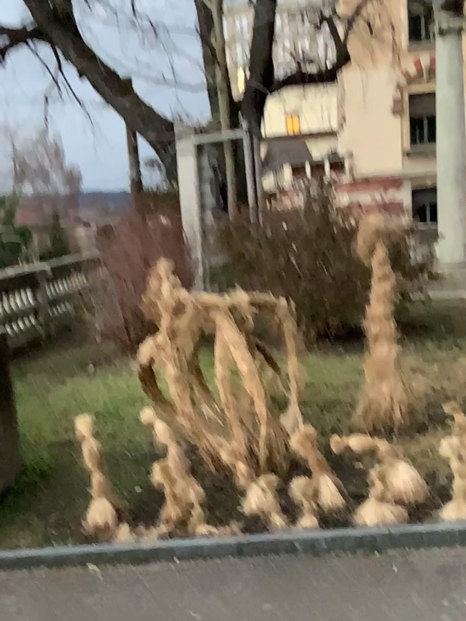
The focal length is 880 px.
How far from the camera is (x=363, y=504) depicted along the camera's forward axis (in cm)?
405

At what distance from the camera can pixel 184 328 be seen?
4.83 metres

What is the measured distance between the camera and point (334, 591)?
11.5 feet

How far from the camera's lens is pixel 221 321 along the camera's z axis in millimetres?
4744

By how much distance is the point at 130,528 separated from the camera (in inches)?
168

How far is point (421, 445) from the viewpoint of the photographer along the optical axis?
4.43 meters

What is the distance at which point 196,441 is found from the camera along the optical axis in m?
4.62

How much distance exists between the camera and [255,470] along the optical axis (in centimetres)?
443

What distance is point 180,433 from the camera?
15.4 feet
